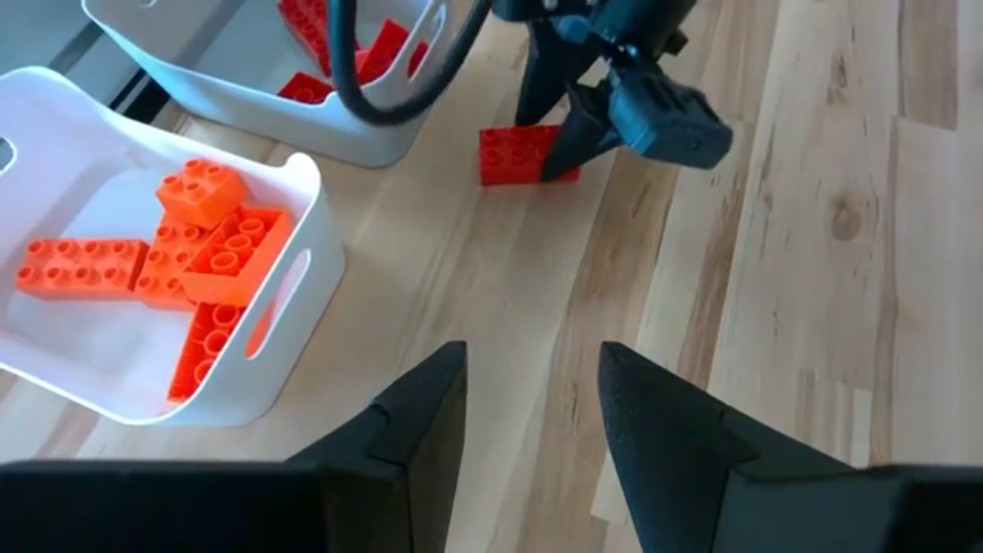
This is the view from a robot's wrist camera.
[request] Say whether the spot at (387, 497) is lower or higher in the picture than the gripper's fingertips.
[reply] lower
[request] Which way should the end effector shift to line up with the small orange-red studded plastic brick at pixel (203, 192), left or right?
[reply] left
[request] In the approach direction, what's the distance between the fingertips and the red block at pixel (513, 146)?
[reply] 0.23 m
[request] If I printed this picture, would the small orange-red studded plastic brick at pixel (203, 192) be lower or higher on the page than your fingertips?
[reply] higher
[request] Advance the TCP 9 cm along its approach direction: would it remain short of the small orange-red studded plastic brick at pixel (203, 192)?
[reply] yes
